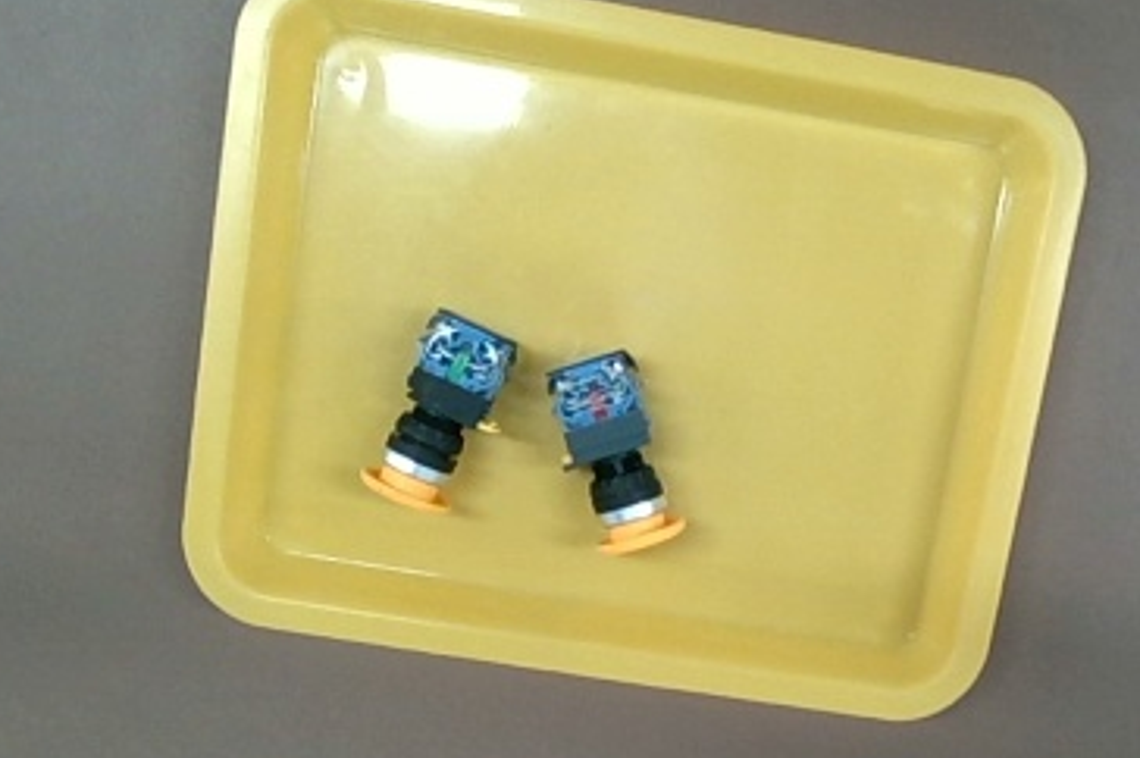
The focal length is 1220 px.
- For a 70 cm opening, is the yellow tray narrow enough?
Options: No | Yes
- Yes
- what depth is the yellow tray at
Options: 32.4 cm | 20.8 cm | 50.5 cm | 78.6 cm
- 50.5 cm
